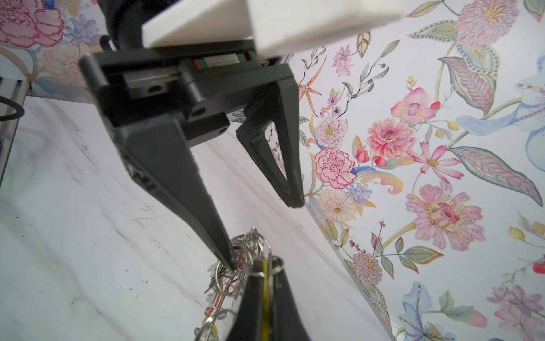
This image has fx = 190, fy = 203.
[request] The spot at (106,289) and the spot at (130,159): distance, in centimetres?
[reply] 36.7
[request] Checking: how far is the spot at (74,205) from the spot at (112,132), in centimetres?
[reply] 43.5
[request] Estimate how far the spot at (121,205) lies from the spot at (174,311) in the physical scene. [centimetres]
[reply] 22.8
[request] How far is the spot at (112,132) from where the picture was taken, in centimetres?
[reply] 7.3
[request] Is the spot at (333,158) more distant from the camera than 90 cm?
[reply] No
